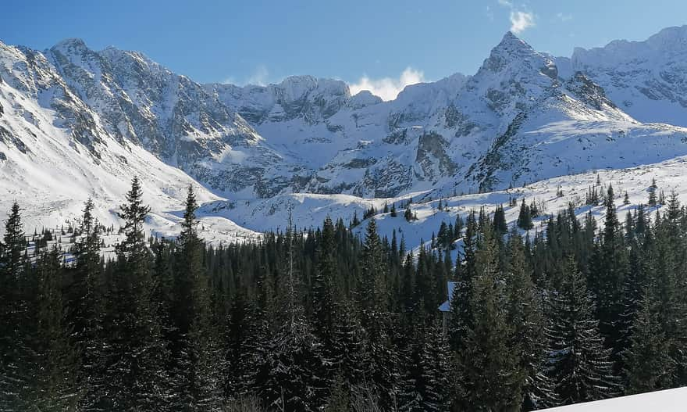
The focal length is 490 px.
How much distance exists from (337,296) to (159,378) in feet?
63.5

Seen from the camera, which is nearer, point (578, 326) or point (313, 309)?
point (578, 326)

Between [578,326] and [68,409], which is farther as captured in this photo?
[578,326]

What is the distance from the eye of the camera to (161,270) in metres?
45.9

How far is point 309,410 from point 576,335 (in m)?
22.5

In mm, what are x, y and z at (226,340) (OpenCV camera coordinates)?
(-12313, 14072, 51500)

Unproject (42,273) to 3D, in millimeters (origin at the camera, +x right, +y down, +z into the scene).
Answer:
(-19023, 4244, 31062)

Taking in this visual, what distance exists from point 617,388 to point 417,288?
1337 inches

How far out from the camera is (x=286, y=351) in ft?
134

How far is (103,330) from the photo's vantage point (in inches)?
1438

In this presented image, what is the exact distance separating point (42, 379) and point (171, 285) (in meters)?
17.7

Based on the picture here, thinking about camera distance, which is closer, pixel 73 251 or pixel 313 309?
pixel 73 251

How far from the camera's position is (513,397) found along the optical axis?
29.7 m

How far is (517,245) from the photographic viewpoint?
39.6 metres

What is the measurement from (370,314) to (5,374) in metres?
28.8

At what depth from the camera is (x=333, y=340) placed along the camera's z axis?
45.3m

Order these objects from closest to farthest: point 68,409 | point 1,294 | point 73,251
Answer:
point 68,409, point 1,294, point 73,251

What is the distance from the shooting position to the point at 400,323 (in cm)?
5578

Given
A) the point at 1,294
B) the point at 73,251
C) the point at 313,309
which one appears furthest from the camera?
the point at 313,309

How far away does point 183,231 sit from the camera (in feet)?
144

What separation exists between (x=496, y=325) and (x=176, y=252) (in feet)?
101

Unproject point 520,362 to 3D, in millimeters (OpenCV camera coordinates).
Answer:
(12909, 11398, 35875)

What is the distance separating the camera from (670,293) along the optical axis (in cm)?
4100
